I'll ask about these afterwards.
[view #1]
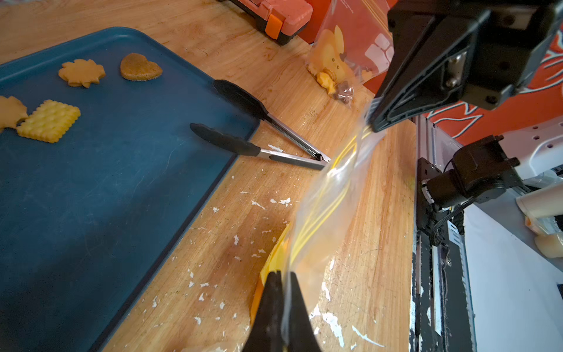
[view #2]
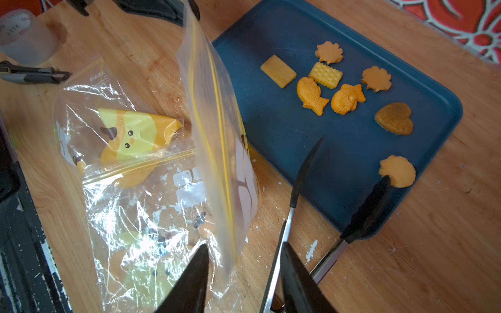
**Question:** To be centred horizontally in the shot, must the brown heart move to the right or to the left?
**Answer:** left

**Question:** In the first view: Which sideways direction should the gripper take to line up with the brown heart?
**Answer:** left

